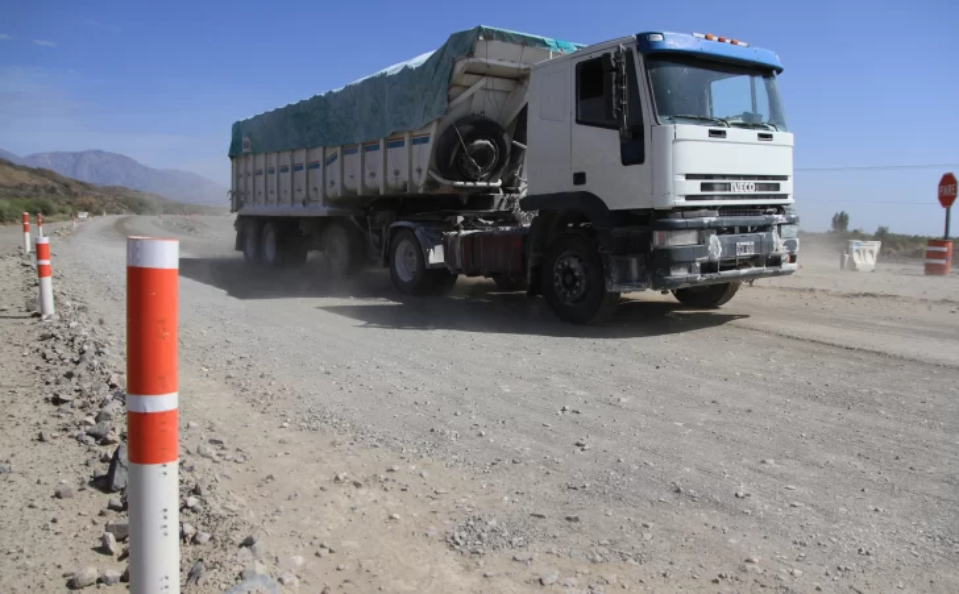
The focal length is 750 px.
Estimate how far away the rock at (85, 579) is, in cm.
302.0
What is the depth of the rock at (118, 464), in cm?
394.1
